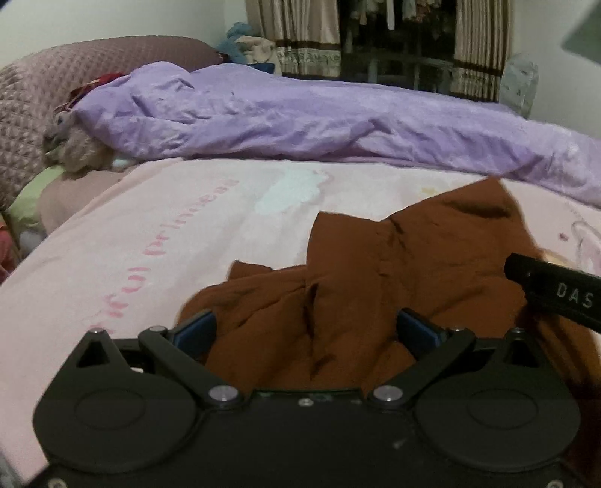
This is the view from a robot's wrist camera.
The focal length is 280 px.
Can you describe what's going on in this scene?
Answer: A black gripper is at a bed in a bedroom, with a bunched-up brown cloth right in front of it. The bed has a pale pink printed sheet, a rumpled purple cover and a padded headboard. Behind it, patterned curtains hang on either side of a dark window with clothes hanging there.
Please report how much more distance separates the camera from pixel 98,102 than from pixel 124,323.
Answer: 33.2cm.
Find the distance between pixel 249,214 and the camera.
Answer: 35.7cm.
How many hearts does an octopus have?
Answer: An octopus has three hearts.
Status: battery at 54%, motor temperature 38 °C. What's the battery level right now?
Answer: The battery is at 54%.
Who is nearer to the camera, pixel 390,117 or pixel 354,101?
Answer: Pixel 390,117.
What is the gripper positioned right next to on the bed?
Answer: A brown piece of fabric
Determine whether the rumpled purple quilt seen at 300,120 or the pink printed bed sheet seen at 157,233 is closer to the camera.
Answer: The pink printed bed sheet.
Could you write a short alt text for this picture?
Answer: A black gripper facing a crumpled brown cloth on a bed with pink and purple bedding.
